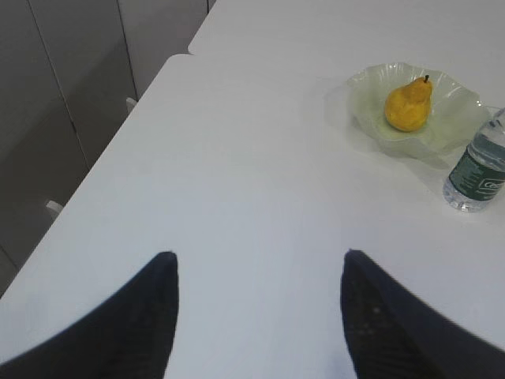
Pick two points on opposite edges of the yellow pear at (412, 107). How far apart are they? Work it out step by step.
Real span ≈ 6.7 cm
Edge pixels: (403, 87), (421, 126)
Apparent span = √((421 - 403)² + (126 - 87)²) = 43 px
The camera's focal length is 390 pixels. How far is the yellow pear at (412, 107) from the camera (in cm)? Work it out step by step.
Depth = focal length × real span / apparent span = 390 × 6.7 / 43 = 60.8 cm
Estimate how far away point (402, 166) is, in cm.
57.3
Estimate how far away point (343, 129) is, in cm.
62.2
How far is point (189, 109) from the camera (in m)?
0.627
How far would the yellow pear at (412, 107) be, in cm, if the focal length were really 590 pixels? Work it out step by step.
Depth = focal length × real span / apparent span = 590 × 6.7 / 43 = 91.9 cm
